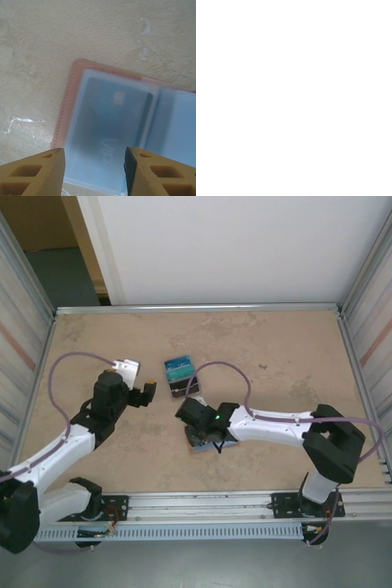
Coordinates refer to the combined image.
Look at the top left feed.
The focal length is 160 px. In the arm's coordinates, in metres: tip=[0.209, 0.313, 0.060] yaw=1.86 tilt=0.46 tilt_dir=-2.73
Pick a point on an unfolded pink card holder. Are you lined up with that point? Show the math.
Unfolded pink card holder: pixel (67, 106)
Spot straight below the gripper: (99, 137)
Error right in the image ~ -0.028 m
Error up in the image ~ 0.026 m
Image right, in the arm's axes = (cos(yaw), sin(yaw)) = (cos(1.86), sin(1.86)) = (-0.285, 0.958)
Image up, in the arm's axes = (-sin(yaw), cos(yaw)) = (-0.958, -0.285)
Move = error right * image right + error up * image up = -0.028 * (-0.285, 0.958) + 0.026 * (-0.958, -0.285) = (-0.017, -0.034) m
Goal = tip + move = (0.209, 0.313) + (-0.017, -0.034) = (0.192, 0.279) m
Length of the move = sqrt((-0.017)**2 + (-0.034)**2) = 0.038 m
Lined up (within 0.02 m)? 0.038 >= 0.02, so no
